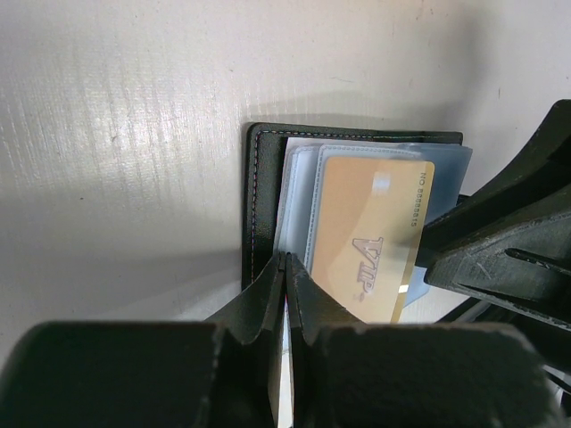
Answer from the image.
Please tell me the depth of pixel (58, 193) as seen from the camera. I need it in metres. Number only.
0.094
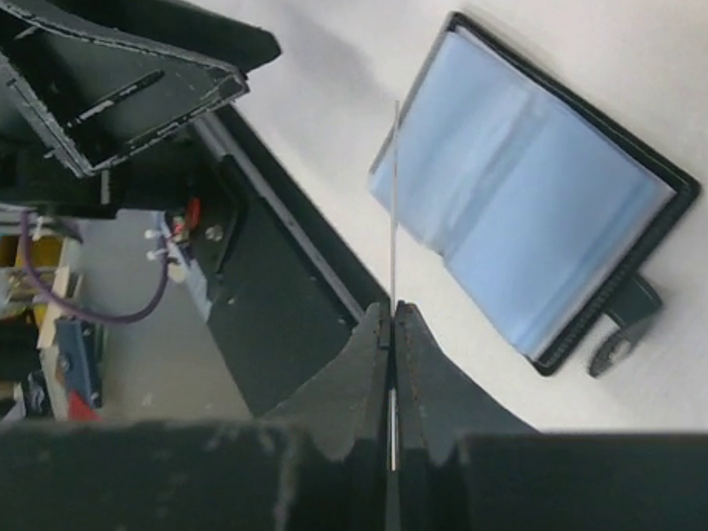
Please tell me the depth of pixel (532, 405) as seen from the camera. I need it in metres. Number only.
0.272
